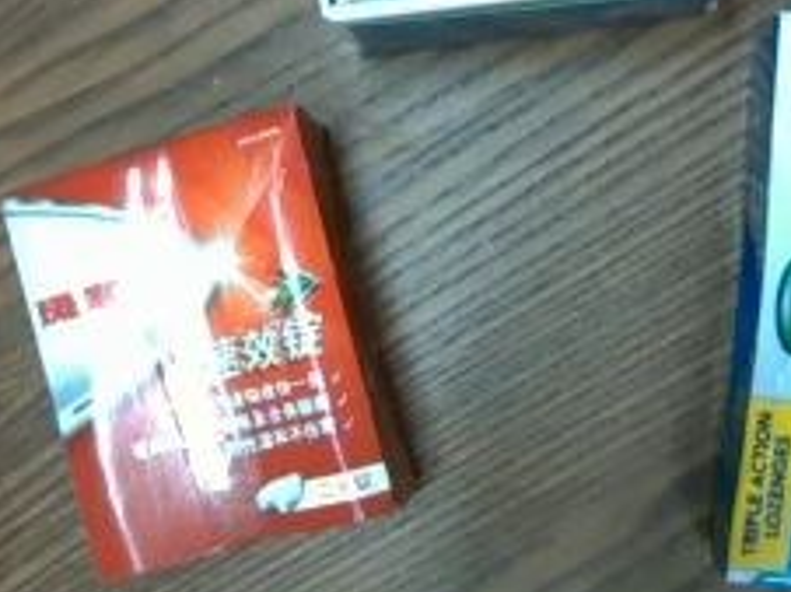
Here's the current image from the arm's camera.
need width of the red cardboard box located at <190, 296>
Approximately 70 millimeters.

